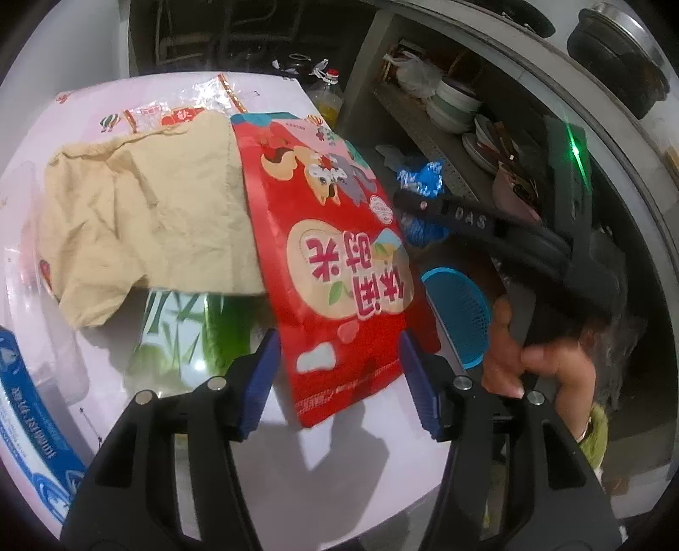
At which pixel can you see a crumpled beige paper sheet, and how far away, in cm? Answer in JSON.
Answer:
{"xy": [140, 211], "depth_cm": 10.2}

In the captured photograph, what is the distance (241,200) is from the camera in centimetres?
13.1

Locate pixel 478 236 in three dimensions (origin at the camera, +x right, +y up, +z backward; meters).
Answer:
(0.071, 0.018, -0.122)

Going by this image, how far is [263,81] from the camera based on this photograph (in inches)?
13.97

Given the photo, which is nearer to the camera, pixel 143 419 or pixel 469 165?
pixel 143 419

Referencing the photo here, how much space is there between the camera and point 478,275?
81.3 centimetres

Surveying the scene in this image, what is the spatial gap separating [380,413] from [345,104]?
1.147 metres

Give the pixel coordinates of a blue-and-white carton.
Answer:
[30,424]

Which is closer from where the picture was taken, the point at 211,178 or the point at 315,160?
the point at 211,178

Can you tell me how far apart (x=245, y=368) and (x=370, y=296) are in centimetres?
8.9

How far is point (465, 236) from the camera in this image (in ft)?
0.425

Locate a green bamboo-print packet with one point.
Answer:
(183, 334)

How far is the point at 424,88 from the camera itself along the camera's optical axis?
73.0 cm

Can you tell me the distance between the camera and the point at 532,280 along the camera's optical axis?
10.9 centimetres

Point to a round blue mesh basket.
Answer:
(458, 318)

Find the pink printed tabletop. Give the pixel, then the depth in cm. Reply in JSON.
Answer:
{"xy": [263, 93], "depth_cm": 33.2}

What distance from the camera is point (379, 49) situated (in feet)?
2.295

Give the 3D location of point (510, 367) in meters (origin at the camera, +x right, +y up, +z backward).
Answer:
(0.108, -0.061, -0.134)

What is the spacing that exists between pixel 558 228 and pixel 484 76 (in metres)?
1.208

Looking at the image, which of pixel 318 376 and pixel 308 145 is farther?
pixel 308 145

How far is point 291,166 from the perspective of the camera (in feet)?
0.492
